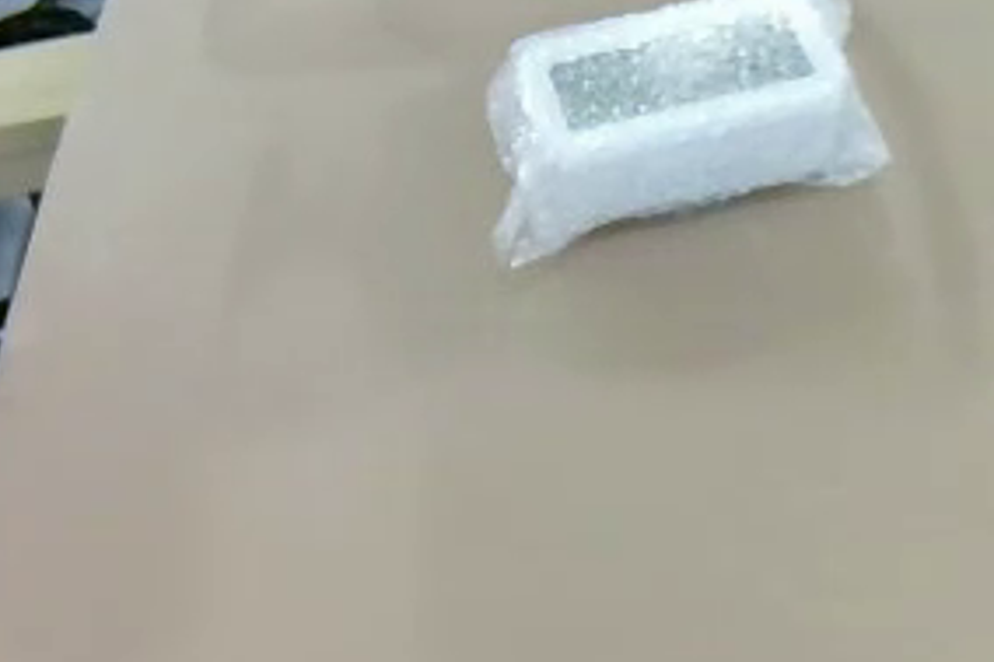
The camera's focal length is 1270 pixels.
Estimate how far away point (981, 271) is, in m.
0.53
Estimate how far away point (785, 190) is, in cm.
56.0
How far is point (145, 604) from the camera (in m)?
0.49
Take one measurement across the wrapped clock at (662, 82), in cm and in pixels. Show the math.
Physical span: about 9.0 cm
Edge pixels: (645, 13), (694, 207)
Span in the image = sqrt((694 - 645)^2 + (207 - 13)^2) = 200 px
